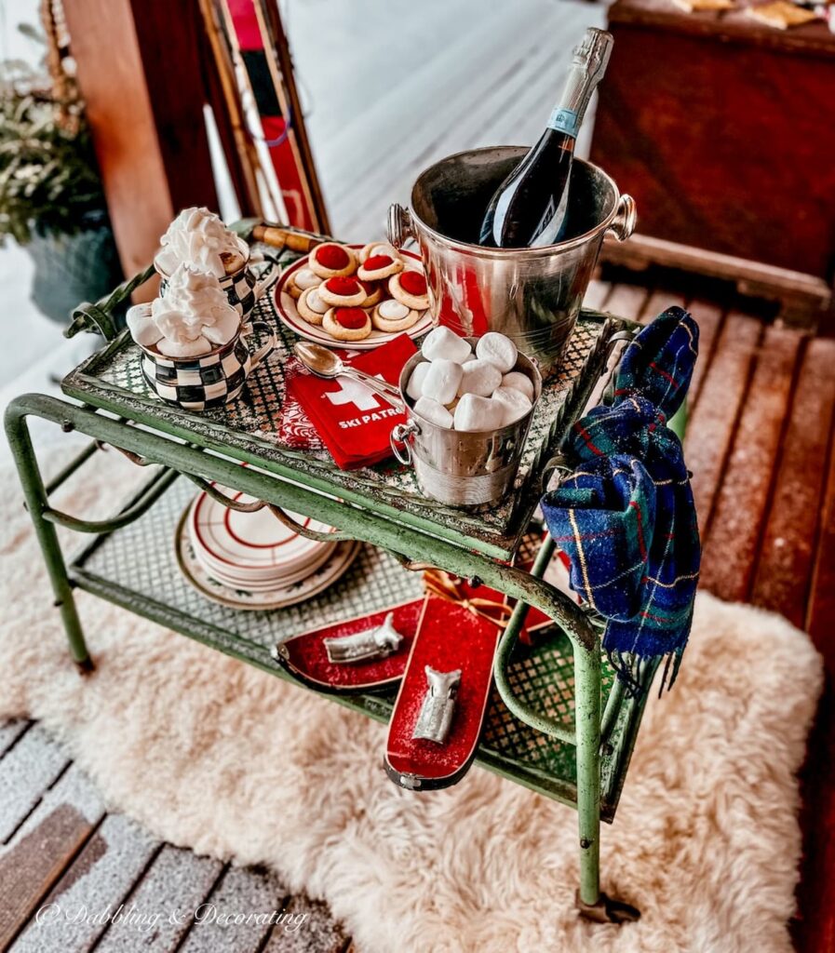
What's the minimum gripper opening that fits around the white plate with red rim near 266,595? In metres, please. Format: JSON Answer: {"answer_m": 0.19}
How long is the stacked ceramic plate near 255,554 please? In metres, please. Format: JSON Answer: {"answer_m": 0.20}
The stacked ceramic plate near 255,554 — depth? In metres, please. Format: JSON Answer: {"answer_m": 1.62}
